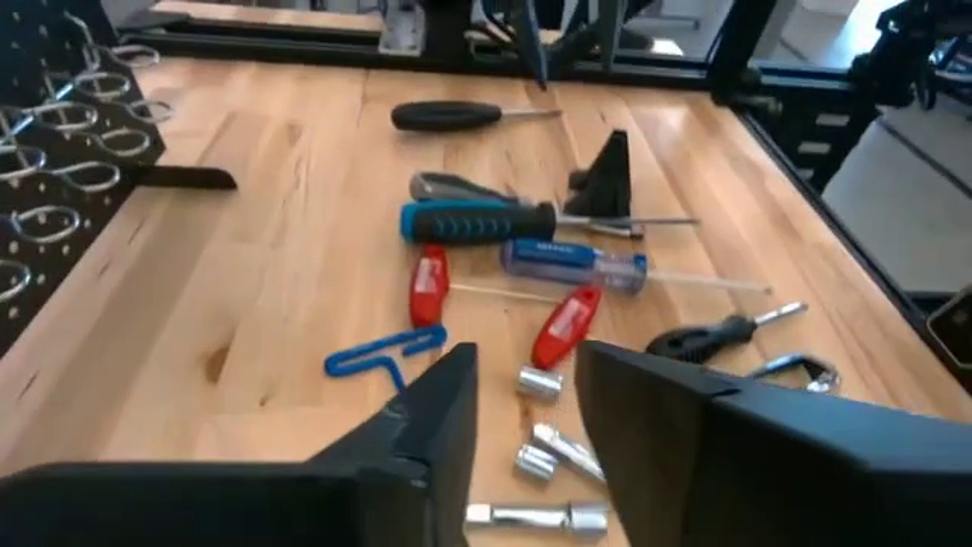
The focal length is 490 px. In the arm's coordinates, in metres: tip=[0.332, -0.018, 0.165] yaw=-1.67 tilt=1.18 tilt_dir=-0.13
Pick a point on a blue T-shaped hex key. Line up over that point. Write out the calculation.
Blue T-shaped hex key: pixel (381, 357)
Spot straight below the gripper: below the image
Gap right in the image ≈ -0.065 m
Gap up in the image ≈ 0.125 m
Image right, in the arm's axes = (cos(yaw), sin(yaw)) = (cos(-1.67), sin(-1.67)) = (-0.099, -0.995)
Image up, in the arm's axes = (-sin(yaw), cos(yaw)) = (0.995, -0.099)
Move = gap right · image right + gap up · image up = -0.065 · (-0.099, -0.995) + 0.125 · (0.995, -0.099) = (0.131, 0.052) m
New position = tip + move = (0.332, -0.018) + (0.131, 0.052) = (0.463, 0.034) m
Length of the move = √(0.131² + 0.052²) = 0.141 m
Lined up before moving (within 0.02 m)? 0.141 ≥ 0.02, so no
